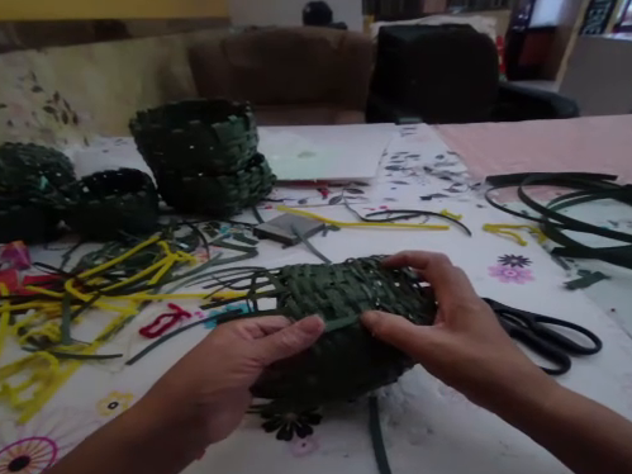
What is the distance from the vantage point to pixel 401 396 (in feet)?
1.064

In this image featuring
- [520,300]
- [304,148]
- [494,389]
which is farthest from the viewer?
[304,148]

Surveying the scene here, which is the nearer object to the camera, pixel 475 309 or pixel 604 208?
pixel 475 309

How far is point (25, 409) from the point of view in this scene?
34.3 cm

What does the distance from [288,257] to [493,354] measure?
0.371 m

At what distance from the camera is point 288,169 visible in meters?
0.824

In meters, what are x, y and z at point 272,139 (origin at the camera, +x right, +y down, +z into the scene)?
(-0.105, -0.313, 1.026)

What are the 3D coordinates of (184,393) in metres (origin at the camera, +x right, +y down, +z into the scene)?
(-0.073, 0.116, 0.211)

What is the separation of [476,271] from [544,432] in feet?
1.021

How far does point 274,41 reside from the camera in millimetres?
1577

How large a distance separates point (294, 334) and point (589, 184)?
2.397 feet

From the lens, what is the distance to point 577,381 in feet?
1.047

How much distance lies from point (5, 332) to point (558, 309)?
2.030 ft

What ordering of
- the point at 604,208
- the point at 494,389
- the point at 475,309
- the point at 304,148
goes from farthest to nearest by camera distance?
the point at 304,148
the point at 604,208
the point at 475,309
the point at 494,389

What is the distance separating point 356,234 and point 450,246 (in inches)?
5.39

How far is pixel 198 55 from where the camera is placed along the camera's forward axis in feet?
5.087

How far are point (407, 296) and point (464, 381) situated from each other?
0.087 meters

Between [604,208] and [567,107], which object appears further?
[567,107]

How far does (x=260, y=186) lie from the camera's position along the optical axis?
27.21 inches

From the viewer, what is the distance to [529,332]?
37.0 cm

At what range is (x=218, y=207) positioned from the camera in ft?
2.176

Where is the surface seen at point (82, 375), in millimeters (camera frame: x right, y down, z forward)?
(-227, 179, 372)
